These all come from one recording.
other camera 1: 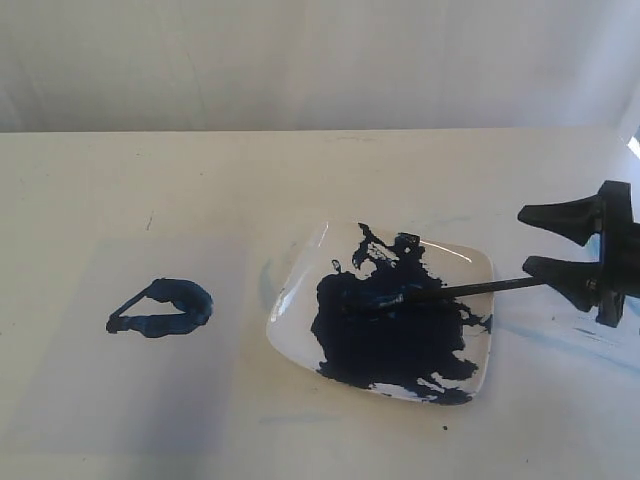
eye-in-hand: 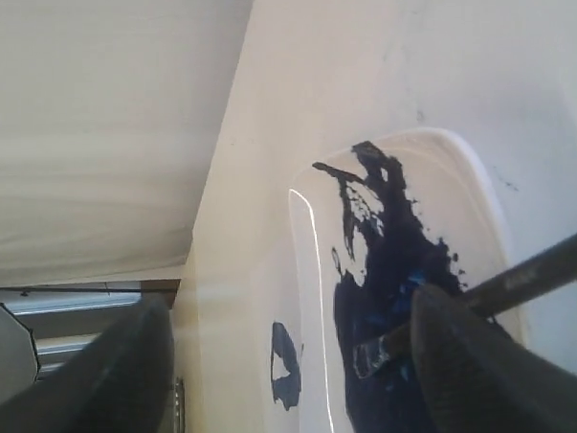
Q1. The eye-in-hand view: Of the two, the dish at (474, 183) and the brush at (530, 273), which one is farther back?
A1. The dish.

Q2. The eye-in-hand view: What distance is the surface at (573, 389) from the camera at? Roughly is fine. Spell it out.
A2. Seven centimetres.

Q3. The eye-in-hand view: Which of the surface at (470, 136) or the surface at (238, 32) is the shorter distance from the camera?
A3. The surface at (470, 136).

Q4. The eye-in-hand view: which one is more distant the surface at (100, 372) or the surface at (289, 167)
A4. The surface at (289, 167).

